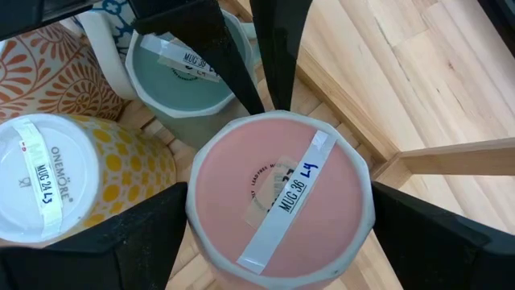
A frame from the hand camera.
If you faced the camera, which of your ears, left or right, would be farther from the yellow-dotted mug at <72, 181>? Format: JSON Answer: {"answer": "left"}
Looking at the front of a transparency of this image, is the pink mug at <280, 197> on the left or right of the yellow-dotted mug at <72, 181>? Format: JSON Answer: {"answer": "right"}
